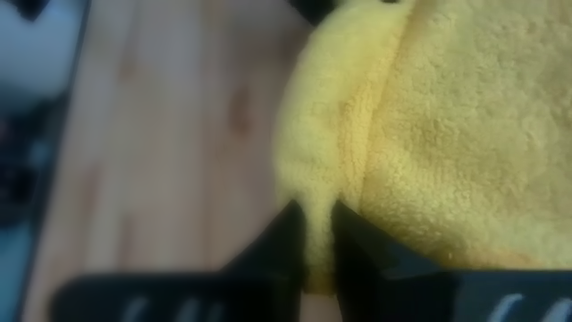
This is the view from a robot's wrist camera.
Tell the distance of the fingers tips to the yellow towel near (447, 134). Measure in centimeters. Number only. 5.4
